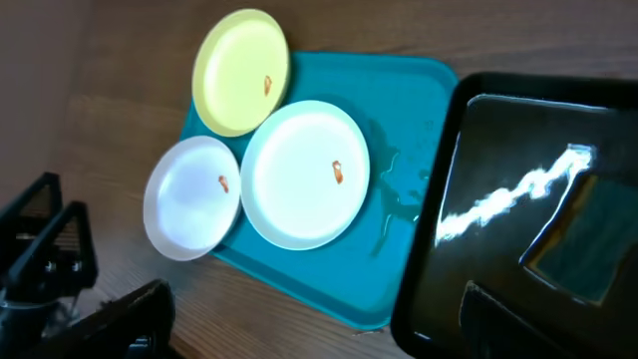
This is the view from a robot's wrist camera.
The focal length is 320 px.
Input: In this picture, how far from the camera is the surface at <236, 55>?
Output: Around 51.1 centimeters.
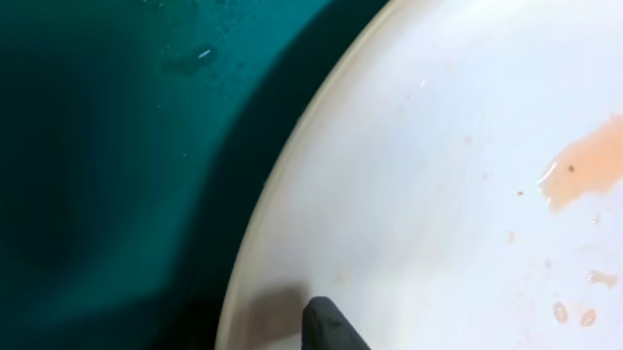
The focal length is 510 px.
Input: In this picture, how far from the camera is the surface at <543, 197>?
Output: Around 12.0 centimeters.
